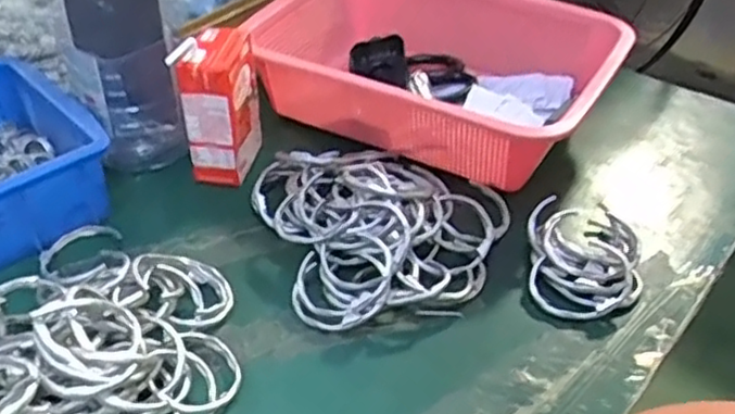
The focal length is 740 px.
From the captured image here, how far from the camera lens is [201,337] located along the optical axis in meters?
0.47

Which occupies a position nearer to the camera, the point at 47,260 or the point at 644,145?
the point at 47,260

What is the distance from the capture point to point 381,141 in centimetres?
63.0

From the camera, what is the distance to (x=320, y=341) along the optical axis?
486 mm

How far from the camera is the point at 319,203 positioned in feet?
1.82

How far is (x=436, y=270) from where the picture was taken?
0.52 metres

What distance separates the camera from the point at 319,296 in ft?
1.68

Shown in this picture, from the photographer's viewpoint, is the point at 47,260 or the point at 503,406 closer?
the point at 503,406

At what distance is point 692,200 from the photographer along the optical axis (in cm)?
60.6

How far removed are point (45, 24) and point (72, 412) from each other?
39.5cm

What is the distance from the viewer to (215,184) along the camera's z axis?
1.978 feet

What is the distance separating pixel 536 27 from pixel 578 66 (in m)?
0.06

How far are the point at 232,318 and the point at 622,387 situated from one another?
256 millimetres

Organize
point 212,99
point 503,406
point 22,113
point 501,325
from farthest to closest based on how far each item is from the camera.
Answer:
1. point 22,113
2. point 212,99
3. point 501,325
4. point 503,406

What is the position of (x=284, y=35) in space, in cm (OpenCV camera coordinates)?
(-7.7, -15.7, 69.6)

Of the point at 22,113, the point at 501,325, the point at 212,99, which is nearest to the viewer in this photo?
the point at 501,325

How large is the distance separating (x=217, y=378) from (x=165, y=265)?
0.10 metres

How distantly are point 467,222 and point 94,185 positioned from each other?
27.9cm

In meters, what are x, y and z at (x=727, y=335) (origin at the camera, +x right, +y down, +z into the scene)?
(0.731, 0.263, 1.545)

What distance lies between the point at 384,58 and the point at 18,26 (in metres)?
0.32

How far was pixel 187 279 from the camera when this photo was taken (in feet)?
1.67

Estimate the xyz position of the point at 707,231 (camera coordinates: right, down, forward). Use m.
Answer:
(0.258, 0.020, 0.584)

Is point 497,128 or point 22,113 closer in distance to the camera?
point 497,128
